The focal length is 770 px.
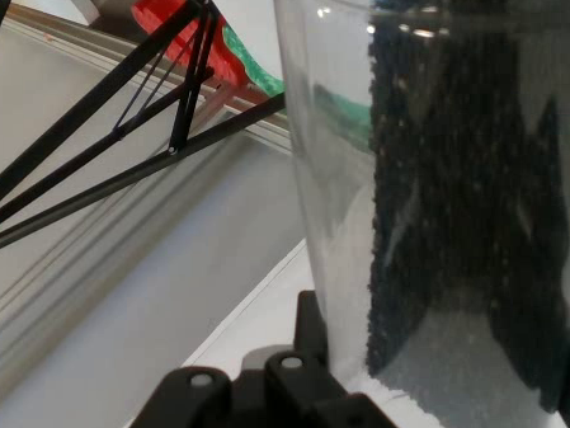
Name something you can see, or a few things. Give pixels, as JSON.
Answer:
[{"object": "jar", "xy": [463, 146]}]

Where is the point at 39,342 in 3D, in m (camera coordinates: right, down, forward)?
(-0.340, 0.178, 1.079)

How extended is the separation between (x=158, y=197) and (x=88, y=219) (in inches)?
4.46

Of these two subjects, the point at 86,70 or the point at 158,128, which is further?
the point at 86,70

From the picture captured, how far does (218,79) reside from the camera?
1.129 metres

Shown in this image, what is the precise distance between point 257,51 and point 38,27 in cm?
123.3

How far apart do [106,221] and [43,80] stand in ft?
2.214

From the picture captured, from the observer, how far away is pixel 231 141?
1145mm

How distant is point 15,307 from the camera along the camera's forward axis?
3.615 feet

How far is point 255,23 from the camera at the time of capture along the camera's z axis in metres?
0.717

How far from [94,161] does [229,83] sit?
1.016ft

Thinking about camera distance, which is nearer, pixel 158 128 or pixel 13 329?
pixel 13 329

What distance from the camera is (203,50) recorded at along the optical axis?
87.1 centimetres

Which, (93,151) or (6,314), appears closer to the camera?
(93,151)

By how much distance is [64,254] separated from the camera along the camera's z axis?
1119mm

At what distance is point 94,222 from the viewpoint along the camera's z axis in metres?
1.122

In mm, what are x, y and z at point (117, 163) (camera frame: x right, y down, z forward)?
(-273, -83, 1251)

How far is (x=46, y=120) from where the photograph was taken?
152.5cm
